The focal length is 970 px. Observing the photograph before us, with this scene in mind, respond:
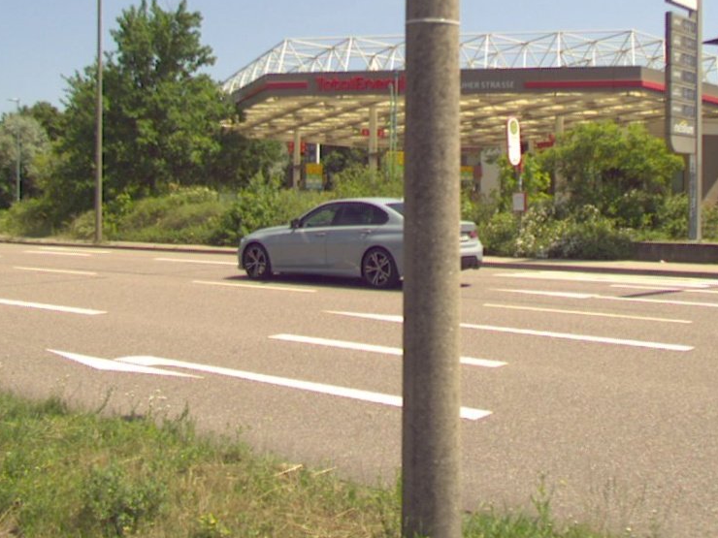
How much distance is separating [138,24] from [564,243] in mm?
21721

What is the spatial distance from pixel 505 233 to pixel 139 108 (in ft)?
84.8

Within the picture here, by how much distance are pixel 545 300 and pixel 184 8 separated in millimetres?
27730

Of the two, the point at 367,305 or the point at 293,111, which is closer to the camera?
the point at 367,305

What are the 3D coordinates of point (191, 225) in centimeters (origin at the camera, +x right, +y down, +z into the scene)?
(-557, -144, 3200)

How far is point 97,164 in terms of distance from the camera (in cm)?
3734

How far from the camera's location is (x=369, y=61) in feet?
134

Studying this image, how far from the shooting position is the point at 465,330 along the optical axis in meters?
10.8

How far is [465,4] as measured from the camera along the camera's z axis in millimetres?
3325

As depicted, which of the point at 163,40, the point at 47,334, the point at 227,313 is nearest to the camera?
the point at 47,334

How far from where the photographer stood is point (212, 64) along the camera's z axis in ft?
130

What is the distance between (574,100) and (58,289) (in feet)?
73.4

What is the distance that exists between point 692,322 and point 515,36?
25752 millimetres

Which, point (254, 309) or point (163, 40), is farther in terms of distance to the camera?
point (163, 40)

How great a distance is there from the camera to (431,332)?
1053cm

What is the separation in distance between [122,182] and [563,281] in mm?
24203

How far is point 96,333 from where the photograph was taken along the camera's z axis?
10.6m

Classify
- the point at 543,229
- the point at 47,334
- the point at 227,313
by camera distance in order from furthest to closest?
the point at 543,229, the point at 227,313, the point at 47,334

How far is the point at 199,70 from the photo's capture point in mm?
39501

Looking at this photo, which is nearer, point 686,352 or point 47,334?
point 686,352

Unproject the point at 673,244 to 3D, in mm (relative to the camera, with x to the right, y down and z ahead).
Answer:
(6846, -521, 21140)

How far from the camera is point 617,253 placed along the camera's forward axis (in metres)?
21.8

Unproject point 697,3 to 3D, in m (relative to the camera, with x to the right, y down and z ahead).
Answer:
(7.73, -5.90, 21.79)
